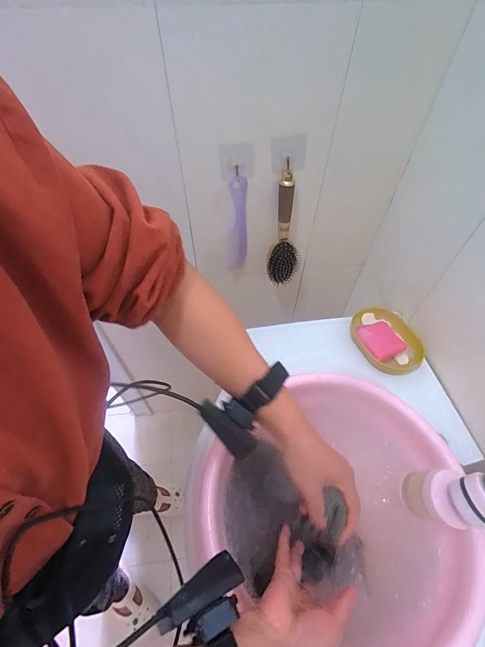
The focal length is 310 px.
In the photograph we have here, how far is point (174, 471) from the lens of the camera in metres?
1.164

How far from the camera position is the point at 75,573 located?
1.051 ft

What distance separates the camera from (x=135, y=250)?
25.5cm

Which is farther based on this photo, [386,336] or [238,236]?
[238,236]

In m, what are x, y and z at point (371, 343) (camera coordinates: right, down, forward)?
(0.225, 0.036, 0.541)

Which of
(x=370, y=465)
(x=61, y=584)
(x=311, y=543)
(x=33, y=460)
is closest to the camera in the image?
(x=33, y=460)

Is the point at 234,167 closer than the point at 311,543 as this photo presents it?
No

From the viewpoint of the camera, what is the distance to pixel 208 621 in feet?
0.789

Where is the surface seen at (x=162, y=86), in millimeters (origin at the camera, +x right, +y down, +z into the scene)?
(-105, -312, 408)

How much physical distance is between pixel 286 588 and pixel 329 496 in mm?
94

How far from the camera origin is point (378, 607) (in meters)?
0.365

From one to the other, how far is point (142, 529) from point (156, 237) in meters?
1.109

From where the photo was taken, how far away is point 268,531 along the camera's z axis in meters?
0.406

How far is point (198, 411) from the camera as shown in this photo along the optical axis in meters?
0.331

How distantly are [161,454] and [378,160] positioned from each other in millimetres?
1160

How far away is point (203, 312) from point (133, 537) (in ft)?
3.430

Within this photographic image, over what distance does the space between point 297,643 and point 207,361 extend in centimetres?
25.1

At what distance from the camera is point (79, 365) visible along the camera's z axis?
9.84 inches

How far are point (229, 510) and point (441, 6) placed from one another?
726 mm

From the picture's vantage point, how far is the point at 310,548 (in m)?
0.409

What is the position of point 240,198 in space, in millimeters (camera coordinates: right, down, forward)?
(-3, -222, 550)

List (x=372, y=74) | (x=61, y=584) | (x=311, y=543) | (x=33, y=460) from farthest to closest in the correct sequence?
(x=372, y=74) → (x=311, y=543) → (x=61, y=584) → (x=33, y=460)

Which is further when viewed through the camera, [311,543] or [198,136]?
[198,136]
